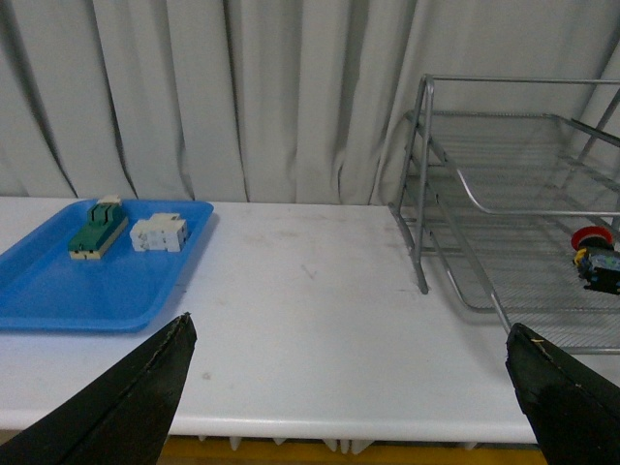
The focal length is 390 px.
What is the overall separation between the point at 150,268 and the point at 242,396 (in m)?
0.274

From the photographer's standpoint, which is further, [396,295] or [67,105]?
[67,105]

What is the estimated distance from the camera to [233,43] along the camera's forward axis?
0.600 meters

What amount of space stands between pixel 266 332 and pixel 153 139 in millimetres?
427

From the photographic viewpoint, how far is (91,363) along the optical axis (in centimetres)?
41.8

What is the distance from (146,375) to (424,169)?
0.507 metres

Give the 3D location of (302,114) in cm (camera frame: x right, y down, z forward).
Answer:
(-1.2, -20.7, 64.6)

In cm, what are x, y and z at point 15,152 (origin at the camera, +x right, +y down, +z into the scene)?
(-53.8, -15.7, 70.1)

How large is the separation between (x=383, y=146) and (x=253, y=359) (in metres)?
0.438

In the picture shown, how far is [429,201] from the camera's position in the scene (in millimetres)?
664

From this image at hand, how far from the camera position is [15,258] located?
555 millimetres

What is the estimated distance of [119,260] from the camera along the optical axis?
1.926 ft

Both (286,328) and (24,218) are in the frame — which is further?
(24,218)

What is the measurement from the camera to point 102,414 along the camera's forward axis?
6.6 cm

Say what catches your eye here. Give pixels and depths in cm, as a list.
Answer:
- white breaker (158,232): 59.6 cm
- blue tray (93,266): 57.1 cm
- green-and-cream switch (97,228): 61.5 cm

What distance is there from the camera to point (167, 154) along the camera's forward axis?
0.693m

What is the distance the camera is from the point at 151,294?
1.706 feet

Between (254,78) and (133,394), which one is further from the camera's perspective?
(254,78)
